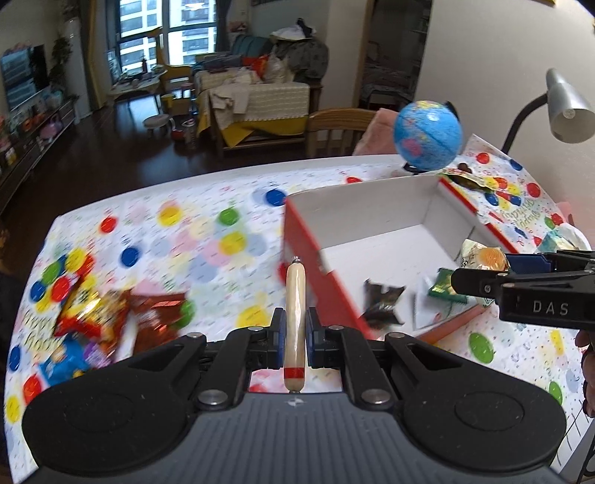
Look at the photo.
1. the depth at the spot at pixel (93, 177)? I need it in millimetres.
Estimated at 1853 millimetres.
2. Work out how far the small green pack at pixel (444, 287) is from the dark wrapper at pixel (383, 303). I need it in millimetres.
I get 85 millimetres.
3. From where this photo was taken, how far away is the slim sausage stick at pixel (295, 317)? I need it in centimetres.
Roughly 13.8 centimetres from the viewpoint.
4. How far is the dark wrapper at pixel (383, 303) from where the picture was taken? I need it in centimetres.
I'd estimate 32.3 centimetres.
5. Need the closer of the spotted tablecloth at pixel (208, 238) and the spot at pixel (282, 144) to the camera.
The spotted tablecloth at pixel (208, 238) is closest.
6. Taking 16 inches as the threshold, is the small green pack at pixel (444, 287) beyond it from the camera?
nope
